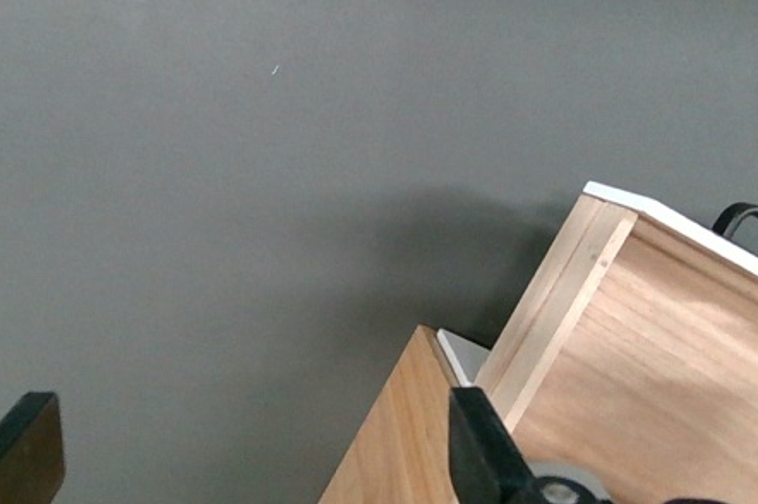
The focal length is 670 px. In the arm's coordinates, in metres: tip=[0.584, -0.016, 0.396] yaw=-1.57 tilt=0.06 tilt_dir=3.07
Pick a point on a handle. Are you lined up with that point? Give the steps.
Handle: at (734, 213)
Spot straight below the gripper: (290, 184)
Gap right in the picture ≈ 0.288 m
Gap up in the picture ≈ -0.002 m
Picture right, in the arm's axes = (cos(yaw), sin(yaw)) = (cos(-1.57), sin(-1.57)) = (0.001, -1.000)
Picture up, in the arm's axes = (-sin(yaw), cos(yaw)) = (1.000, 0.001)
Move = gap right × picture right + gap up × picture up = 0.288 × (0.001, -1.000) + (-0.002) × (1.000, 0.001) = (-0.002, -0.288) m
Goal = tip + move = (0.584, -0.016) + (-0.002, -0.288) = (0.582, -0.304) m
Distance to move = √((-0.002)² + (-0.288)²) = 0.288 m
Lined up (within 0.02 m)? 0.288 ≥ 0.02, so no
